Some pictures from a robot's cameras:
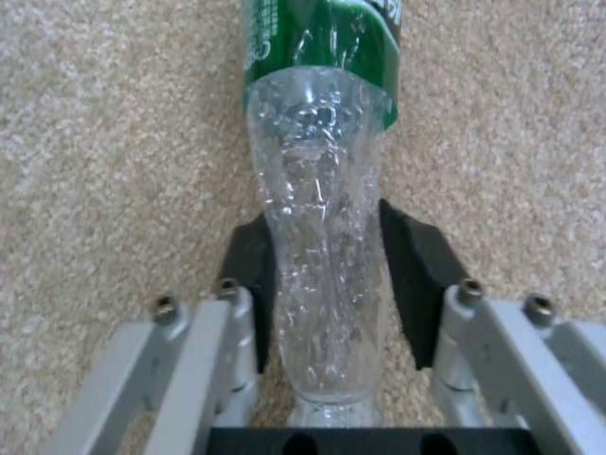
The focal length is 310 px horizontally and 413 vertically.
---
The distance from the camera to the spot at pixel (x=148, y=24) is 16.0cm.
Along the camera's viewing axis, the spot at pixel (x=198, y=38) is 16.1cm out.
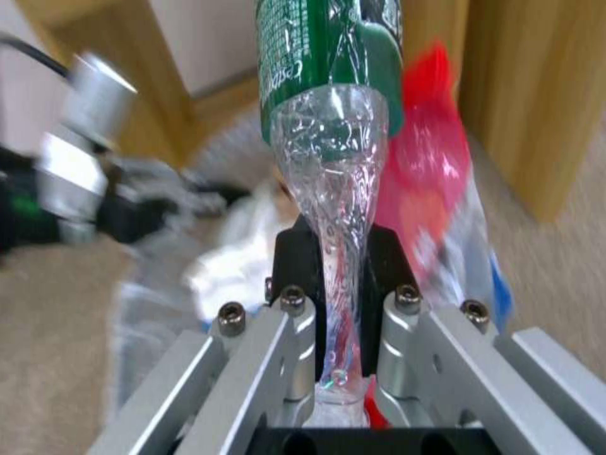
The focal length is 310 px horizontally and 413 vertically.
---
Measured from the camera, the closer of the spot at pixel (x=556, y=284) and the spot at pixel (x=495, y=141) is the spot at pixel (x=556, y=284).
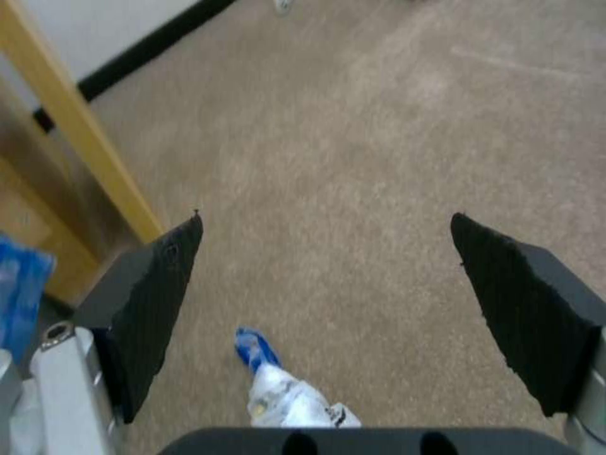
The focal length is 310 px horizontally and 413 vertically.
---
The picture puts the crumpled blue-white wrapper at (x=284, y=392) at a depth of 35.2cm.
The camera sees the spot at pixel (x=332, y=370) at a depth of 40.8cm.
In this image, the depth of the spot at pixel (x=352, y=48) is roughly 78.3cm.
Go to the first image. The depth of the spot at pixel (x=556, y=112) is 17.6cm.
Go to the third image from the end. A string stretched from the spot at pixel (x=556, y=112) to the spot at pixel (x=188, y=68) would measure 20.8cm.
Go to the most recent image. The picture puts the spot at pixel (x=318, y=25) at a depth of 88.9cm.
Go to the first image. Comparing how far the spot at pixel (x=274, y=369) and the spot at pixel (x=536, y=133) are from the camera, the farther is the spot at pixel (x=536, y=133).
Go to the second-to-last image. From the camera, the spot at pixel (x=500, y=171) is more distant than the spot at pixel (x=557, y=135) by 14.7cm.
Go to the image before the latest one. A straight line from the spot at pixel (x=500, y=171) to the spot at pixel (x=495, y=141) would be 4.7cm long.
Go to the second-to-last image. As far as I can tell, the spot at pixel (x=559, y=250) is 50.3cm from the camera.
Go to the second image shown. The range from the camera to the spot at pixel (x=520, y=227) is 54.0cm.
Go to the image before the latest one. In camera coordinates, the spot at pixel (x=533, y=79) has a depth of 48.5cm.
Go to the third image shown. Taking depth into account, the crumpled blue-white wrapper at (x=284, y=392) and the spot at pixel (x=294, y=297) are 13.6cm apart.
